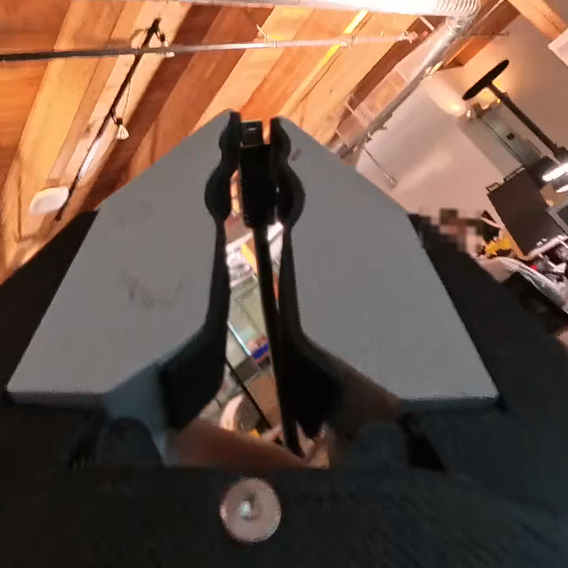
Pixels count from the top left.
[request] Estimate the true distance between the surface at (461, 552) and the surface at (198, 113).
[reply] ~407.4 cm
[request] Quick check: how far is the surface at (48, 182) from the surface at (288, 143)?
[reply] ~352.5 cm
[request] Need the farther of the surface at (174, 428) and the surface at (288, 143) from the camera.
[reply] the surface at (288, 143)
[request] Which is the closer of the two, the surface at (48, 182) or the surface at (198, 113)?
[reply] the surface at (48, 182)
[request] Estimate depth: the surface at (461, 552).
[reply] ~5.5 cm
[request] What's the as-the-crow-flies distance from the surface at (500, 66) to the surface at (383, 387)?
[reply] ~405.1 cm
